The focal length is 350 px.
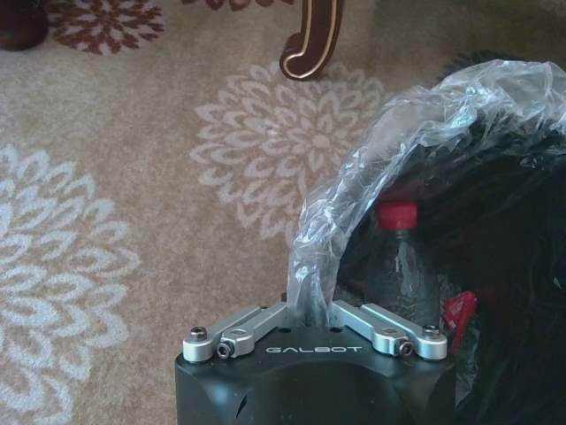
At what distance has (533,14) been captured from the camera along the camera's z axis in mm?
946

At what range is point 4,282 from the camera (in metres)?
0.45

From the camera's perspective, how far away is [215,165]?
580mm

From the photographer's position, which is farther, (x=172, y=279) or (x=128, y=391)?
(x=172, y=279)

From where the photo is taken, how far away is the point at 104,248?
0.49 meters

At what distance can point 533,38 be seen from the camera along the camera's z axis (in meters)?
0.89

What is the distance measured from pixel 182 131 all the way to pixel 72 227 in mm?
232

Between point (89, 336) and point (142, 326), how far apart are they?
0.210ft

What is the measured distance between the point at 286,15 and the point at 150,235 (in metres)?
0.60

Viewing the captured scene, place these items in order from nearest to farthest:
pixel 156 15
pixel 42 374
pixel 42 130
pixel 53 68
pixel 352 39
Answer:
pixel 42 374 < pixel 42 130 < pixel 53 68 < pixel 156 15 < pixel 352 39

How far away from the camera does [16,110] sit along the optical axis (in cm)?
57.2

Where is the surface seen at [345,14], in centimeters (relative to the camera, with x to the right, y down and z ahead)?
(14.6, -48.4, 82.8)

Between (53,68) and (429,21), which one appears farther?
(429,21)

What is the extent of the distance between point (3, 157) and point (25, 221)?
0.12m

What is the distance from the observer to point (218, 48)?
70.8cm

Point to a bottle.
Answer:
(403, 256)

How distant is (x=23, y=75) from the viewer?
606mm

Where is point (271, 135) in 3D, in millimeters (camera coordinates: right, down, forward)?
(-22, -147, 626)
